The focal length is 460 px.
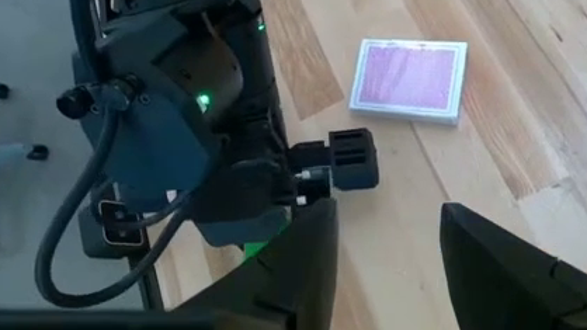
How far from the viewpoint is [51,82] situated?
189.3cm

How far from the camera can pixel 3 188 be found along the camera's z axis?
6.043 ft

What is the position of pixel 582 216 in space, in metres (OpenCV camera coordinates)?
(0.210, 0.038, 0.311)

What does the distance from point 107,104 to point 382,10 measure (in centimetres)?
28.6

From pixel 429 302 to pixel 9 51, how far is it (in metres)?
2.23

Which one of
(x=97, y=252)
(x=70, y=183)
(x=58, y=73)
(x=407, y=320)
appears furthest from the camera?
(x=58, y=73)

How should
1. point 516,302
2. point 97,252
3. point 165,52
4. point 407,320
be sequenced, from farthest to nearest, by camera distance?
1. point 97,252
2. point 407,320
3. point 165,52
4. point 516,302

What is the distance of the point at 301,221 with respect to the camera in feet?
0.31

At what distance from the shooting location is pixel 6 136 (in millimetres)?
1908

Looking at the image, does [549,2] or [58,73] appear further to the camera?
[58,73]

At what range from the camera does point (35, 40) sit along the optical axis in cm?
200.6

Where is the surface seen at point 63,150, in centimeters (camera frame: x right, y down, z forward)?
(-82.7, -5.4, 176.5)

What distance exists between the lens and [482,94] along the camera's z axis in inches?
14.18

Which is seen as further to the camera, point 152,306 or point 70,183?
point 70,183

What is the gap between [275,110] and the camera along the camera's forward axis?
1.016 ft

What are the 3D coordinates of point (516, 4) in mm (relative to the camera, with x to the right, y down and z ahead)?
(190, -137, 364)

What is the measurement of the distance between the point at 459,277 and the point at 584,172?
0.29 meters

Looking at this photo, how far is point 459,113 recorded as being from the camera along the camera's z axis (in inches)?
14.35

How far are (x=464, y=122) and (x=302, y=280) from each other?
32.9cm

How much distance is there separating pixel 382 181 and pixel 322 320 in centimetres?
30.5

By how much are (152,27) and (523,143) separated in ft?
0.91

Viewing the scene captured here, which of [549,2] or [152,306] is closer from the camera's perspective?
[549,2]

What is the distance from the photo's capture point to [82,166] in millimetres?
1710
